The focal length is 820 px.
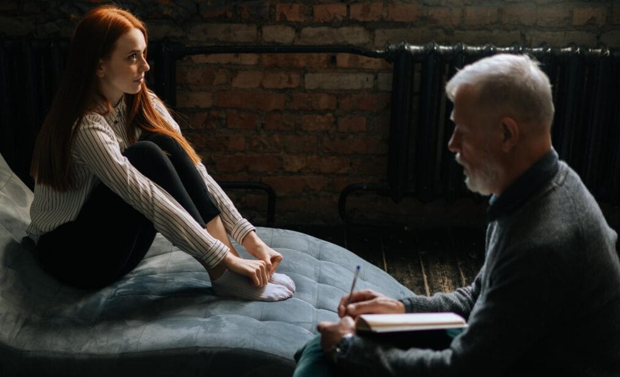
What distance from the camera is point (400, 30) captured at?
3268 mm

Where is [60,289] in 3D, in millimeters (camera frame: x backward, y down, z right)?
(-2207, 270, -670)

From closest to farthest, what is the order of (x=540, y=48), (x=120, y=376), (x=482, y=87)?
1. (x=482, y=87)
2. (x=120, y=376)
3. (x=540, y=48)

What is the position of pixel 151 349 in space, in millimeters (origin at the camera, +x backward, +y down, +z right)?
(-1939, 380, -374)

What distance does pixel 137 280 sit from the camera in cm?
228

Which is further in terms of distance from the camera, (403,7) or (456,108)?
(403,7)

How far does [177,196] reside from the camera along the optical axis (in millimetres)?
2195

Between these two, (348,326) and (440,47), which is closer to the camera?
(348,326)

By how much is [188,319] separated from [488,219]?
2.97 ft

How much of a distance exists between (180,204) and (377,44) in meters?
1.40

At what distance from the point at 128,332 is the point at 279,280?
1.48 feet

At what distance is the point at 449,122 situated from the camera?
3.22 metres

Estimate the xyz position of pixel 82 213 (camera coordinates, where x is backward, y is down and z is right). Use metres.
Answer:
(-2.21, 0.07, -0.61)

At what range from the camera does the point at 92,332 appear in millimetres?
2025

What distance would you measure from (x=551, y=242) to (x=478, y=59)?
6.25 feet

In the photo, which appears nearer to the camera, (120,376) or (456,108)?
(456,108)

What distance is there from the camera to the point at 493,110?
4.60 feet

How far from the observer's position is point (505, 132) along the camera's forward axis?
1405mm

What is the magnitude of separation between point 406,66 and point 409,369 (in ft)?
6.25

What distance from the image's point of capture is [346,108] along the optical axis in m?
3.35

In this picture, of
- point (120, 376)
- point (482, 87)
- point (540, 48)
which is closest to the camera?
point (482, 87)

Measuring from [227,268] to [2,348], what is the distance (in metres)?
0.59

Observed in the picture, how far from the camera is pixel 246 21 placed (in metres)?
3.26
